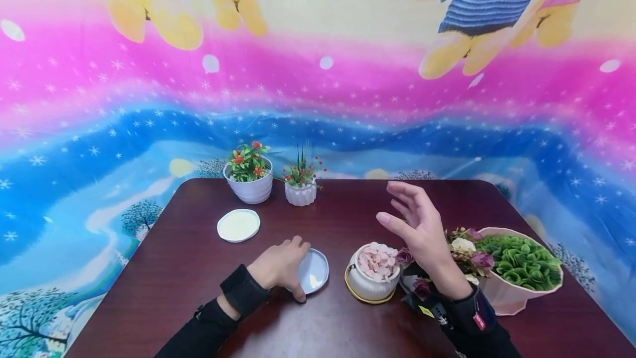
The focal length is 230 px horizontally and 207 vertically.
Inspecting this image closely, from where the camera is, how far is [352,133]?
0.63 m

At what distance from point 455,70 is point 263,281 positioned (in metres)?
0.57

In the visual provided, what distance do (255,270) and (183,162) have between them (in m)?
0.47

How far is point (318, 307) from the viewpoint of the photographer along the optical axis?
1.504 feet

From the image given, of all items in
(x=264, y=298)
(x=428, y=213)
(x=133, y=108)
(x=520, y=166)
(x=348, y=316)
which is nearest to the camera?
(x=428, y=213)

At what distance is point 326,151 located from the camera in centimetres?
69.5

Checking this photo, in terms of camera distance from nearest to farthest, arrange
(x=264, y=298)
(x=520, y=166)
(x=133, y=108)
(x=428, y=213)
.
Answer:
(x=428, y=213)
(x=264, y=298)
(x=133, y=108)
(x=520, y=166)

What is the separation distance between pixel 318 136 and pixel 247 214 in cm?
31.1

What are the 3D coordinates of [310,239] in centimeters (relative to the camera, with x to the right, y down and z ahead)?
(-1.0, 16.4, 57.4)

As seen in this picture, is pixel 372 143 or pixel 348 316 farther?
pixel 372 143

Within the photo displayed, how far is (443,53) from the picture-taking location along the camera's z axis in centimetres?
43.8

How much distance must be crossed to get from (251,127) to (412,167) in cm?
50.1

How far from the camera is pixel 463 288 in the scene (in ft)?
0.99

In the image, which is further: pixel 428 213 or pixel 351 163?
pixel 351 163

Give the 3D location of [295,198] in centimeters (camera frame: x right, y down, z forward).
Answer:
(-5.2, 5.8, 63.9)

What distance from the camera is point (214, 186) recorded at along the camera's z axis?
76.9 cm

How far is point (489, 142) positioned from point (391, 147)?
25.7 centimetres

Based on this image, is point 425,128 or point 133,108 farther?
point 425,128

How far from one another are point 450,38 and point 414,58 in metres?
0.07

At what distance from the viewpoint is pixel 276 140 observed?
0.68 meters

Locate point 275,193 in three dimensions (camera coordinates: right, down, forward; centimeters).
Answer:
(-11.7, 4.9, 70.3)

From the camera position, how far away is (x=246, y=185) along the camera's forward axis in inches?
23.43

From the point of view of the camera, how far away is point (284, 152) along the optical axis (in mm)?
697
